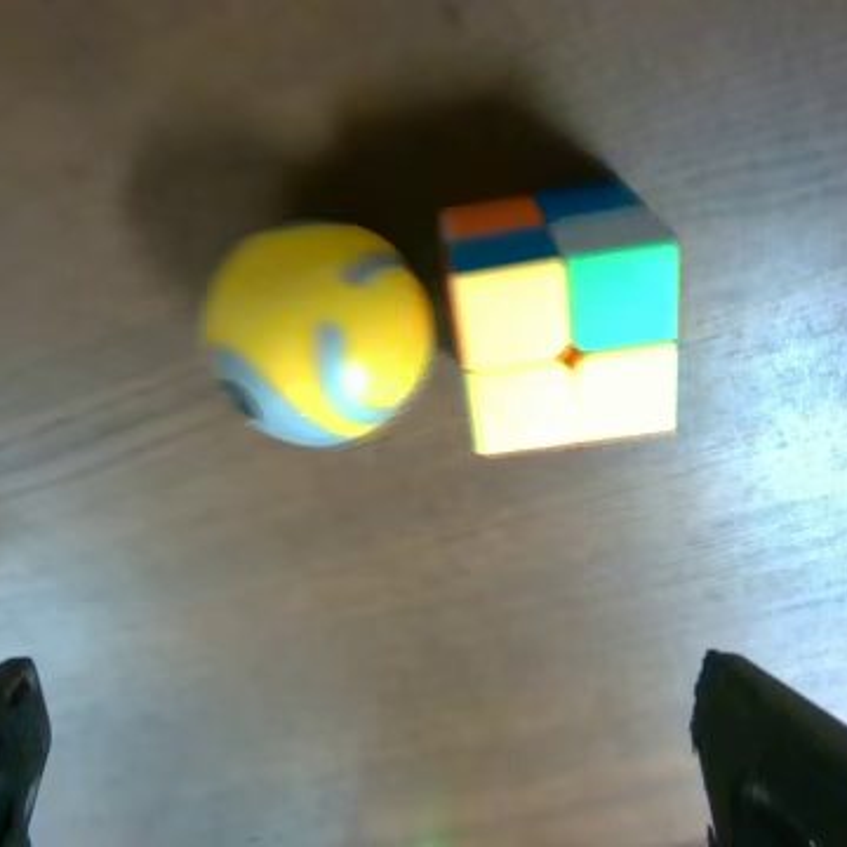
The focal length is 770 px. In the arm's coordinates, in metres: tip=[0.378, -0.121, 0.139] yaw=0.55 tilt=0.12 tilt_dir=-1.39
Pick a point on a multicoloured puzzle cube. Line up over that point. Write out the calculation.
Multicoloured puzzle cube: at (563, 283)
Spot straight below the gripper: (369, 367)
Gap right in the picture: about 0.042 m
Gap up in the picture: about 0.020 m
Picture right, in the arm's axes = (cos(yaw), sin(yaw)) = (cos(0.55), sin(0.55)) = (0.853, 0.523)
Picture up, in the arm's axes = (-sin(yaw), cos(yaw)) = (-0.523, 0.853)
Move = gap right * picture right + gap up * picture up = 0.042 * (0.853, 0.523) + 0.020 * (-0.523, 0.853) = (0.025, 0.039) m
Target = tip + move = (0.378, -0.121) + (0.025, 0.039) = (0.403, -0.082) m
Length of the move = sqrt(0.025^2 + 0.039^2) = 0.046 m
Lined up before moving (within 0.02 m)? 0.046 >= 0.02, so no
